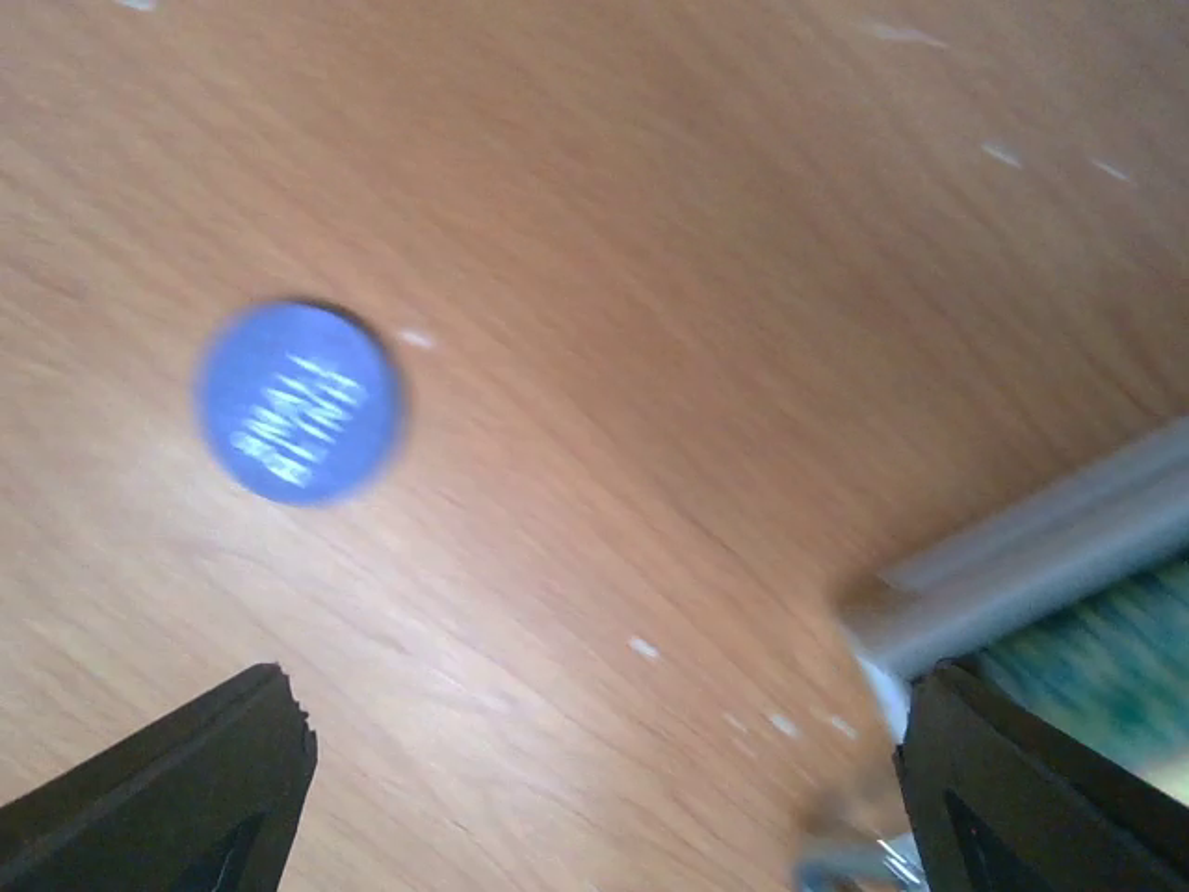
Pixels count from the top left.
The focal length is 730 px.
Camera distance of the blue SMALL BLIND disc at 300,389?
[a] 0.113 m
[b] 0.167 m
[b] 0.167 m
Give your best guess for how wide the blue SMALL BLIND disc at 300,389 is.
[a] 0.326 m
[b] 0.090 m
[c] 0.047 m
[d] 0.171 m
[c] 0.047 m
